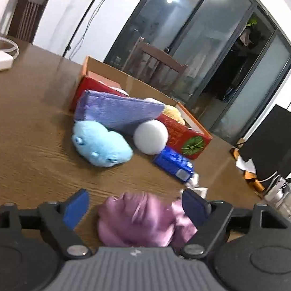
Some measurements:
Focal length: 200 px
(1) What's the distance from my viewpoint to the blue plush at 100,147?
Solution: Around 0.24 meters.
(2) The surface at 261,200 and the surface at 276,78: which one is nearer to the camera?
Solution: Pretty sure it's the surface at 261,200.
(3) Of the two, the surface at 276,70 and the surface at 272,141, which one is farther back?
Solution: Farther: the surface at 276,70
(4) 4 meters — is the surface at 248,18 closer than that to the camera? Yes or no?
Solution: Yes.
(5) Of the surface at 19,3 and the surface at 279,58, which is a longer way from the camera?
Solution: The surface at 279,58 is the more distant one.
(6) Measure how far the blue plush at 100,147 and the surface at 272,141 are from each other.
Solution: Around 0.77 meters, point to point.
